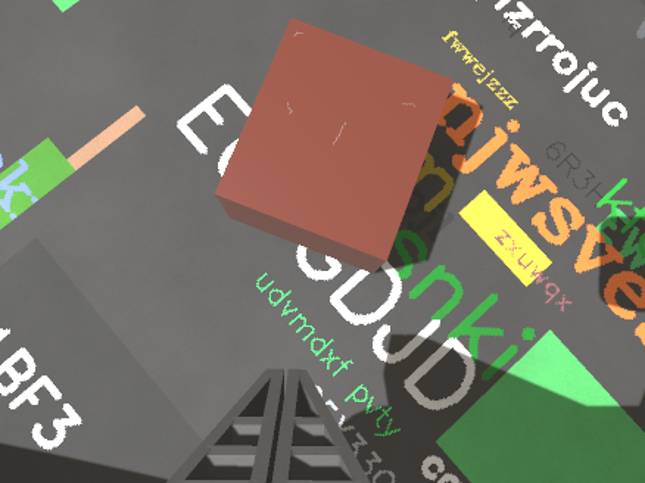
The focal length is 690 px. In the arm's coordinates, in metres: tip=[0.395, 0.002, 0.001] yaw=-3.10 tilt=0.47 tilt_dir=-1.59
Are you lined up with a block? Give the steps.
Block: at (333, 146)
Where the gripper would land: (292, 375)
Offset right in the picture ≈ 0.012 m
Offset up in the picture ≈ 0.075 m
Picture right, in the arm's axes = (cos(yaw), sin(yaw)) = (cos(-3.10), sin(-3.10)) = (-0.999, -0.042)
Picture up, in the arm's axes = (-sin(yaw), cos(yaw)) = (0.042, -0.999)
Move = offset right * picture right + offset up * picture up = 0.012 * (-0.999, -0.042) + 0.075 * (0.042, -0.999) = (-0.009, -0.075) m
New position = tip + move = (0.395, 0.002) + (-0.009, -0.075) = (0.386, -0.073) m
Distance to move = sqrt((-0.009)^2 + (-0.075)^2) = 0.076 m
Lined up (within 0.02 m)? 0.076 >= 0.02, so no
